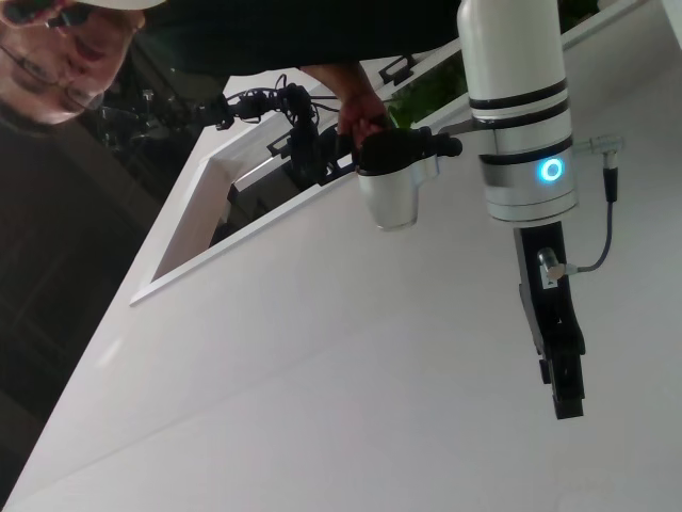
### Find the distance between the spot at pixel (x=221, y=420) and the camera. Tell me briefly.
From where the picture was taken, the spot at pixel (x=221, y=420) is about 701 millimetres away.

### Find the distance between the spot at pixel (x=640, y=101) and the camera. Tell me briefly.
From where the picture was taken, the spot at pixel (x=640, y=101) is about 651 millimetres away.

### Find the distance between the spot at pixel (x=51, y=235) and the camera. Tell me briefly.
From where the picture was taken, the spot at pixel (x=51, y=235) is about 2374 millimetres away.

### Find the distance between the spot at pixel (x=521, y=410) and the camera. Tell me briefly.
From where the picture was taken, the spot at pixel (x=521, y=410) is about 477 millimetres away.

